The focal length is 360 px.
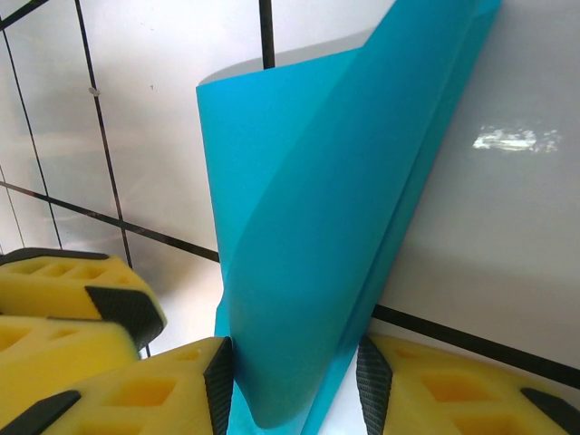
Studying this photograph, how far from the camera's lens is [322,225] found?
0.240 ft

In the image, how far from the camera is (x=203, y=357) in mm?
76

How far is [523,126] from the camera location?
5.8cm

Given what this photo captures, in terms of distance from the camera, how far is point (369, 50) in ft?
0.199

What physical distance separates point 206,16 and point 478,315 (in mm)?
99

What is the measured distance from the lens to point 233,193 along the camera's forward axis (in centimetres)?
10.3

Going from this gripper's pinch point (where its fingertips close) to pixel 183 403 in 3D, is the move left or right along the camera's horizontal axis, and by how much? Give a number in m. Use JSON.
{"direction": "left", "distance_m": 0.020}

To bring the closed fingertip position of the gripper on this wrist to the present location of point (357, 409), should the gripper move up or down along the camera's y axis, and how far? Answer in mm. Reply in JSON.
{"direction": "down", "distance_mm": 19}

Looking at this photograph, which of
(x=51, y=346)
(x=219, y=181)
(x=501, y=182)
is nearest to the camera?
(x=501, y=182)

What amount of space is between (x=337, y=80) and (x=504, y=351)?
0.206 ft

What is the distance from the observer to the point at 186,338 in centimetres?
15.7

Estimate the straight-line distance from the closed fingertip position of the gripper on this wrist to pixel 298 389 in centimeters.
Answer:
1.0

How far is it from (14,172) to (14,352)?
0.237 meters

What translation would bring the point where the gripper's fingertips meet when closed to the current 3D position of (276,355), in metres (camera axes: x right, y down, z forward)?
(-0.005, -0.001, -0.003)

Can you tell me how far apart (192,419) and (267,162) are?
0.058 m

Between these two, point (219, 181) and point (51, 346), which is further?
point (219, 181)

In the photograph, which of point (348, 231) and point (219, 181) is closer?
point (348, 231)

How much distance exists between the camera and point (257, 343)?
0.091 meters

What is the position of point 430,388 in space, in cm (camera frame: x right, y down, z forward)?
(2.7, 3.2, 6.9)

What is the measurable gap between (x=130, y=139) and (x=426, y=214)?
0.117 m

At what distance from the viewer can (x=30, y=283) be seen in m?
0.116

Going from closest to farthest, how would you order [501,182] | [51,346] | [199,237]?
[501,182] → [51,346] → [199,237]

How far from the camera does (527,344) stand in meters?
0.066

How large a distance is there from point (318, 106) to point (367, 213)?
25 millimetres

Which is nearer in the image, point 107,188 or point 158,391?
point 158,391

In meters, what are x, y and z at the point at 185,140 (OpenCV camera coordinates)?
(-0.034, -0.026, 0.117)

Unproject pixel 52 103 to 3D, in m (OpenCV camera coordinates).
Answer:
(-0.122, -0.060, 0.182)
